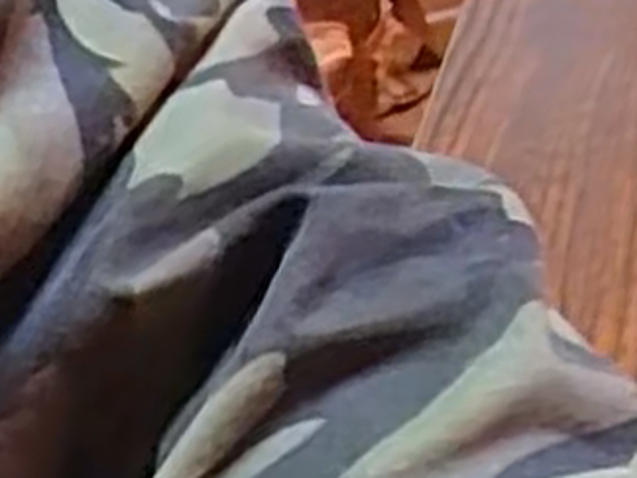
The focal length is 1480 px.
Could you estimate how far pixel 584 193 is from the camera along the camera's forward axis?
37.4 cm

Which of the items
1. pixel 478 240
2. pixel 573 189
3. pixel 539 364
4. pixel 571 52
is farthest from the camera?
pixel 571 52

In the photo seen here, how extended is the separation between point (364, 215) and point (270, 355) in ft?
0.101

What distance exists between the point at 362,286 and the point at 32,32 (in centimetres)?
7.5

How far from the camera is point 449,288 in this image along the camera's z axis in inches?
9.77

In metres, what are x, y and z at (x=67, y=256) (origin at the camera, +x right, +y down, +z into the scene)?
(-0.042, 0.003, 0.254)

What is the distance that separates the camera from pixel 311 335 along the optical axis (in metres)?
0.240

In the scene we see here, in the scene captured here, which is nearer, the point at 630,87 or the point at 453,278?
the point at 453,278

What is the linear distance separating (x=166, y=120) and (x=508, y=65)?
0.178 m

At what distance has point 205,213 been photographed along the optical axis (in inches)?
10.27

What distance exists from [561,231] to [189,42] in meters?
0.127

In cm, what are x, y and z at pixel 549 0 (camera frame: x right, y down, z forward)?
(7.0, -7.3, 44.8)

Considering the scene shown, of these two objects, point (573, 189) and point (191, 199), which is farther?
point (573, 189)

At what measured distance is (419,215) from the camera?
0.261 meters

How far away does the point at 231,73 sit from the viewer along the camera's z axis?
11.25 inches

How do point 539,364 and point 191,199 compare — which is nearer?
point 539,364

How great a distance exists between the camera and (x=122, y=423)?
0.899 feet

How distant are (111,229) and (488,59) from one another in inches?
7.87

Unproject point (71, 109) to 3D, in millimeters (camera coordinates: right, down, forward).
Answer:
(-42, -22, 259)

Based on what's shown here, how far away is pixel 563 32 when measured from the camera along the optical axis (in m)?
0.432

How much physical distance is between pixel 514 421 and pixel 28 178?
0.293ft

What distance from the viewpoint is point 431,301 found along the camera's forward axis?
0.808 feet

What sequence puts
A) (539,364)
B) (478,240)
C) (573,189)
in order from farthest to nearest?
(573,189), (478,240), (539,364)
